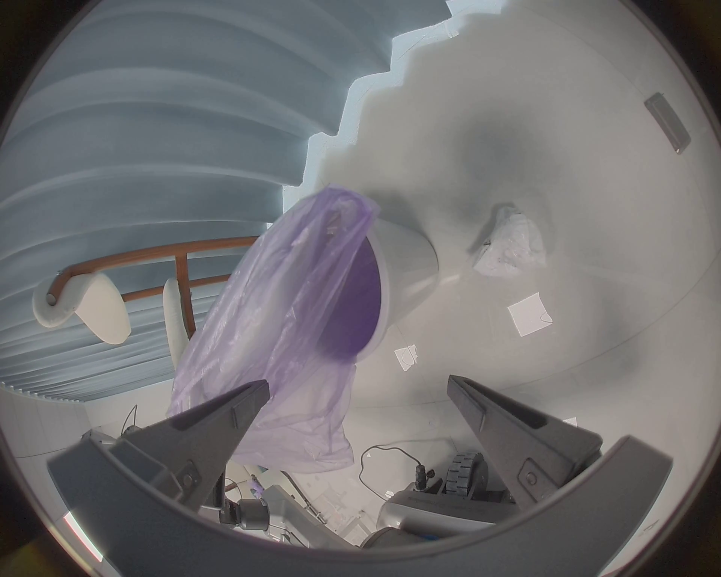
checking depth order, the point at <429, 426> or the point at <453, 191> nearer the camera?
the point at <453, 191>

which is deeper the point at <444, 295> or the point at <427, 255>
the point at <444, 295>

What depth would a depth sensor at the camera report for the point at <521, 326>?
approximately 28.8 cm

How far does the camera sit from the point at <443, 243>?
approximately 36.3 cm

